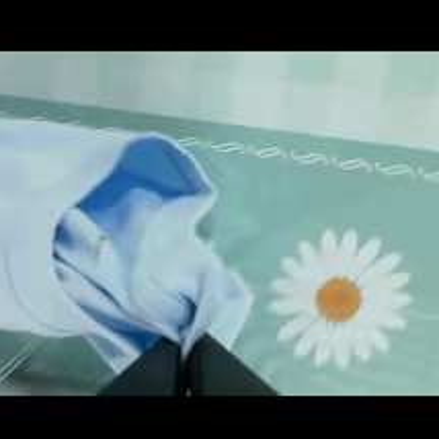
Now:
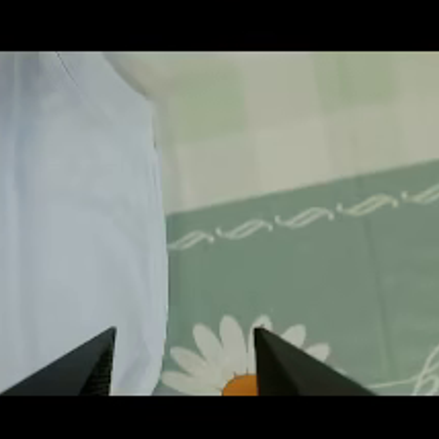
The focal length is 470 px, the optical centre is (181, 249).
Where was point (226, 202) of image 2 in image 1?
[377, 145]
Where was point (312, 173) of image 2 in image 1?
out of view
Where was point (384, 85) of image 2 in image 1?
out of view
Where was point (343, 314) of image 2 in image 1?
[427, 251]
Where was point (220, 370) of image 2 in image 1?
[322, 265]
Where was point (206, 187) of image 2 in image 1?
[367, 130]
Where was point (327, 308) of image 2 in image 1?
[417, 243]
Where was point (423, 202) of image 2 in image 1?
out of view
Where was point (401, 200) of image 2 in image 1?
out of view
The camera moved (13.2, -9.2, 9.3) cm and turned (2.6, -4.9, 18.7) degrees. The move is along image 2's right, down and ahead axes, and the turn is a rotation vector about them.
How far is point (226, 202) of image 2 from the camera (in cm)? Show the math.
Same point in image 1: (377, 145)
Lens distortion: small
Without the rotation = (377, 145) rotated by (-2.6, 4.9, -18.7) degrees = (380, 98)
Parallax in x = 380 − 226 = 154 px
Pixels from centre = 380 − 181 = 199 px
Depth = (focal length × move right − pixels from centre × move ahead) / parallax = (470 × 13.2 − 199 × 9.3) / 154 = (6204 − 1850.7) / 154 = 4353.3 / 154 = 28.3 cm
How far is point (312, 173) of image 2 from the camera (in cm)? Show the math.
Same point in image 1: out of view, so can't triangulate
Depth by eye ≈ 27.5 cm
